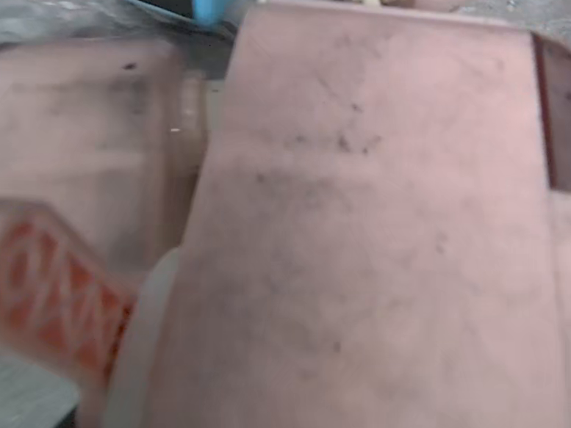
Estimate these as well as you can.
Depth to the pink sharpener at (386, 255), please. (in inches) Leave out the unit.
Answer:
2.6
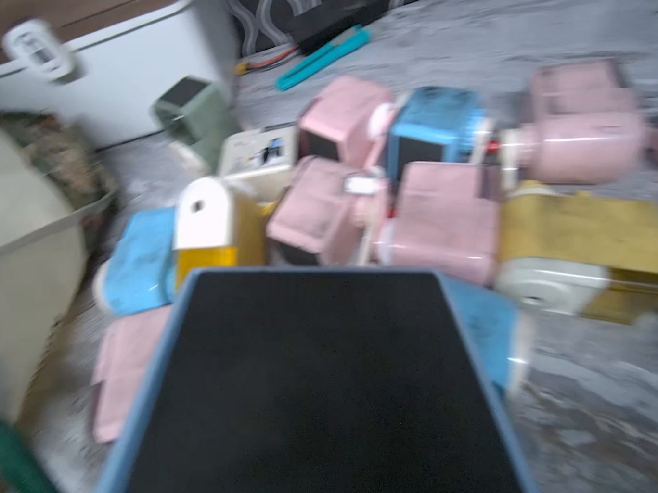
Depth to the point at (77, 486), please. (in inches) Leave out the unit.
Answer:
9.1
